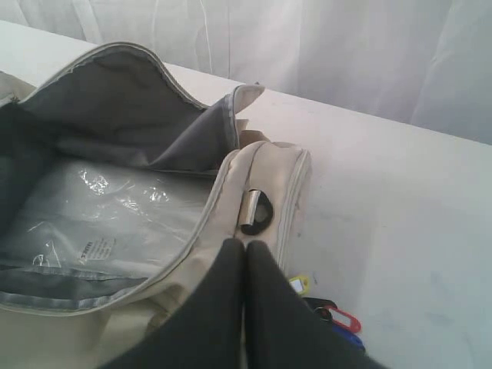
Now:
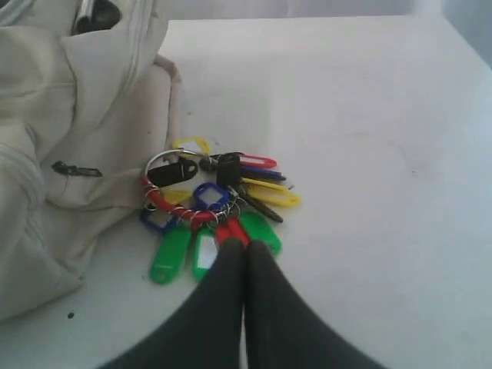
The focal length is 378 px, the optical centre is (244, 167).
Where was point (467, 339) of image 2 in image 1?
out of view
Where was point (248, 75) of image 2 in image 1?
[358, 200]
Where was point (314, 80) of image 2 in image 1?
[418, 228]
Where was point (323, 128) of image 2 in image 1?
[411, 298]
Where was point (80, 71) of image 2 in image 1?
hidden
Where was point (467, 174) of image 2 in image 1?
out of view
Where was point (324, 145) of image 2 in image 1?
[407, 319]
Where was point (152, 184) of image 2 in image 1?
hidden
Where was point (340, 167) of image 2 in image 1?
[414, 353]
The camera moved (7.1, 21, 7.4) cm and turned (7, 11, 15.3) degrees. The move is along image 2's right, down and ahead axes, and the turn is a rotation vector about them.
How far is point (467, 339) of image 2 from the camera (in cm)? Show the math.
In image 1: out of view, so can't triangulate
Depth ≈ 23.1 cm
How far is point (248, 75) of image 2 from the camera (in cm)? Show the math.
In image 1: (358, 200)
Lens distortion: small
Without the rotation = (358, 200) rotated by (-7, -11, -15.3) degrees = (295, 223)
Disparity in y = 223 - 75 = 148 px
Pixels from centre = 223 - 167 = 56 px
Depth = (focal length * move down - pixels from centre * move ahead) / disparity = (378 * 21 - 56 * 7.4) / 148 = (7938 - 414.4) / 148 = 7523.6 / 148 = 50.8 cm
